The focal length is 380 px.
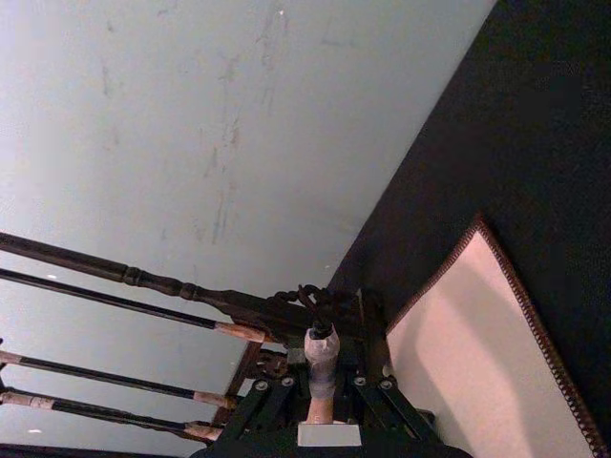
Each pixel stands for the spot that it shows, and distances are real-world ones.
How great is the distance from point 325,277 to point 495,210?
294 millimetres

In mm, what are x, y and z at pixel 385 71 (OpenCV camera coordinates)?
(71, -137, 324)

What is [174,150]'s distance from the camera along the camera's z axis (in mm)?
380

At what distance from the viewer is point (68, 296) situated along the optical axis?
0.540 meters

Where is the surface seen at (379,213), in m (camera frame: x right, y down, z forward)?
(0.080, -0.017, 0.395)

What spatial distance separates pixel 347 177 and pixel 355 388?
0.933 ft

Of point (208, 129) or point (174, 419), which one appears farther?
point (174, 419)

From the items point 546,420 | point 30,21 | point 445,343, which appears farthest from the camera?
point 30,21

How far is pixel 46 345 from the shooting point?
63.1 centimetres

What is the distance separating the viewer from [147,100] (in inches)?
13.62

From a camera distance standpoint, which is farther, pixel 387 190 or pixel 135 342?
pixel 135 342

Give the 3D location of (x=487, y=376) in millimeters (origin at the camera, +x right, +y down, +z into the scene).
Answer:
(95, 76, 194)

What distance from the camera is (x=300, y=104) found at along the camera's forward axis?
0.346 metres

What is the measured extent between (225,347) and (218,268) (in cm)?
19.4

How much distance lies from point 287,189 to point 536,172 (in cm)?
25.0

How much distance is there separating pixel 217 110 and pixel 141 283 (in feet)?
0.579

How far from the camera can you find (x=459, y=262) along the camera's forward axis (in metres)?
0.238

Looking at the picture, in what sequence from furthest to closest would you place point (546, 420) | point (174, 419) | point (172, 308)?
point (174, 419), point (172, 308), point (546, 420)

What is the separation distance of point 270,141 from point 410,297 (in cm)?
19.7

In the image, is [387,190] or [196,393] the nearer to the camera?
[196,393]

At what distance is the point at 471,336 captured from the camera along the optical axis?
0.212 metres

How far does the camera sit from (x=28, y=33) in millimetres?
310

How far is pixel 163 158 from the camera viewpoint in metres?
0.387
